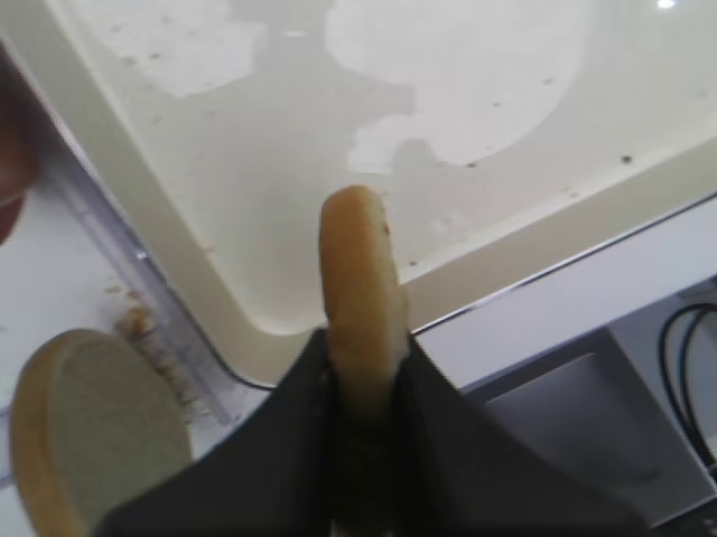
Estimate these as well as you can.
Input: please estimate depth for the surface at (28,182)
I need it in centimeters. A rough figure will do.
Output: 16
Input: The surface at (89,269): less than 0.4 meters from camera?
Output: Yes
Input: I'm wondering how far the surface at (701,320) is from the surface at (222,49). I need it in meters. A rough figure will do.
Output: 0.38
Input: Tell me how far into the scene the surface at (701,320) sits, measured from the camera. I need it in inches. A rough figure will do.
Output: 16
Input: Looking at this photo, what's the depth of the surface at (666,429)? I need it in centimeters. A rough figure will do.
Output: 38
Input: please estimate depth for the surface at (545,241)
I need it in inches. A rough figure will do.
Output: 9
